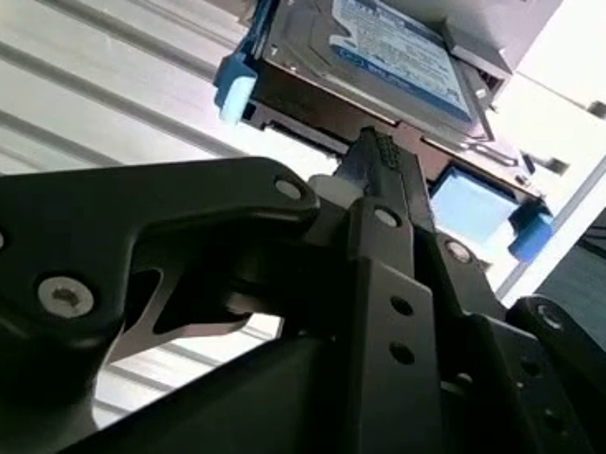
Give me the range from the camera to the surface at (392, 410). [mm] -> 74 millimetres, roughly.
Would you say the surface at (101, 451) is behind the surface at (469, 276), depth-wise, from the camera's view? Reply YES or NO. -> NO.
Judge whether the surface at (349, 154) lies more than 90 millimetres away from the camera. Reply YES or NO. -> YES.
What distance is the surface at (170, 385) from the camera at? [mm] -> The depth is 483 millimetres.
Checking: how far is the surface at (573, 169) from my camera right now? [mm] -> Looks like 374 millimetres.
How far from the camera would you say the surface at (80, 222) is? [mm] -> The surface at (80, 222) sits about 86 millimetres away.
